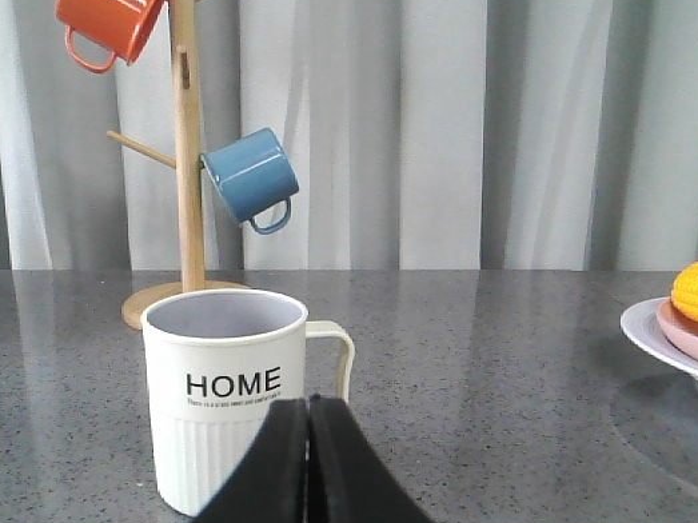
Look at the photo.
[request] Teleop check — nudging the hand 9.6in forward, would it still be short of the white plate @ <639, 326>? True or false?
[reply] true
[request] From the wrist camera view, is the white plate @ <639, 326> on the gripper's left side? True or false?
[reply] false
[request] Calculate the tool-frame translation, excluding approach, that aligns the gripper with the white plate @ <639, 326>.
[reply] right 9.6in, then down 5.0in
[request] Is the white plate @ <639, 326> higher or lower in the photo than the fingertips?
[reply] higher
